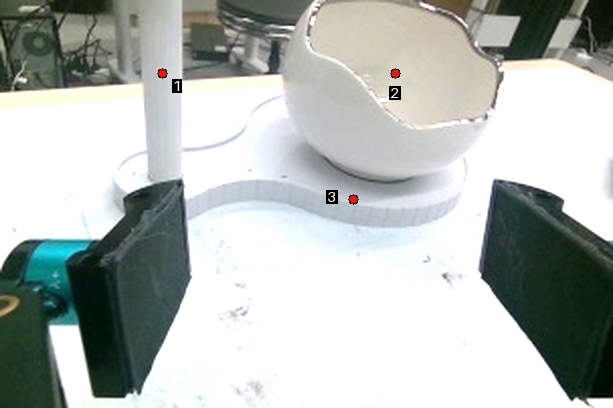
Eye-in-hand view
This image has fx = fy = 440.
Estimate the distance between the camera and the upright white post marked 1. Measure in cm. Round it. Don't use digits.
Twenty-two centimetres.
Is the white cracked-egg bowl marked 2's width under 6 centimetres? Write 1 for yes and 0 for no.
0
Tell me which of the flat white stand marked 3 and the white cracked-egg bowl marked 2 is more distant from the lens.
The white cracked-egg bowl.
